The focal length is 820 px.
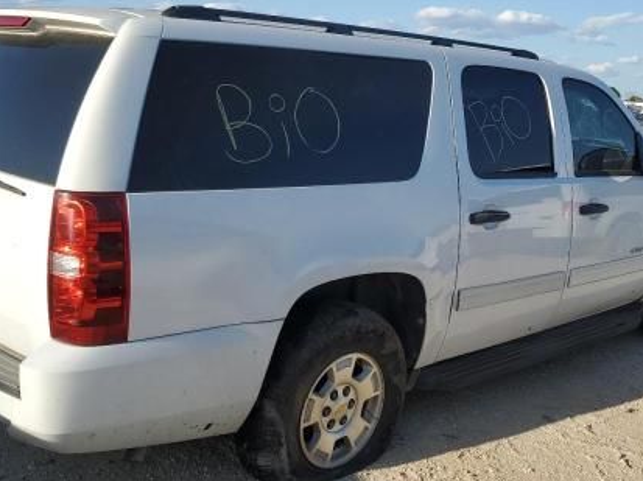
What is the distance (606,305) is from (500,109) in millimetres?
1683

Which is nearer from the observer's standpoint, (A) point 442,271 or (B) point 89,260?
(B) point 89,260

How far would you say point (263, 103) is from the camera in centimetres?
311

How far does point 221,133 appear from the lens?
9.65 ft

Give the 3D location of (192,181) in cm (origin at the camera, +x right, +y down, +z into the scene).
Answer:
(-44, -20, 281)

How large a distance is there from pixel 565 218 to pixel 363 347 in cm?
155

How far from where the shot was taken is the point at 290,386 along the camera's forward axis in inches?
126

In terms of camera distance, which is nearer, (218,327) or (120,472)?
(218,327)

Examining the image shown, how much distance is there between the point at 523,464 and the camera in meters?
3.88

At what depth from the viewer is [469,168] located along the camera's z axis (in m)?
3.82

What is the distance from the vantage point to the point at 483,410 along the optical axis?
4.49 metres

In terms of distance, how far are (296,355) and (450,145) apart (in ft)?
4.08

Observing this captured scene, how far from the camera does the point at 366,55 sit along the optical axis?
3.52 m

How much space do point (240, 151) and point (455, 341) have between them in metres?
1.58

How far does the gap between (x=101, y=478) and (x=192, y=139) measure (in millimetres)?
1533

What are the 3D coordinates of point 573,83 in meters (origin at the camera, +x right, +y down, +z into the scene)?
(1.43, -0.89, 4.70)

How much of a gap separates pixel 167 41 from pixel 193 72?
0.14 m

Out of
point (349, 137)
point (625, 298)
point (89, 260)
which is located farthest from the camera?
point (625, 298)

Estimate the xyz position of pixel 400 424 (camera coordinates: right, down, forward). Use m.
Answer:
(0.40, 0.94, 4.20)

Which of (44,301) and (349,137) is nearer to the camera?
(44,301)

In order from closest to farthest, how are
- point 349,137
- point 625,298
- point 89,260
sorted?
point 89,260 → point 349,137 → point 625,298

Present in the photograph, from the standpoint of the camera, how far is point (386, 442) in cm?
372

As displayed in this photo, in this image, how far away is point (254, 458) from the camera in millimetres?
3288
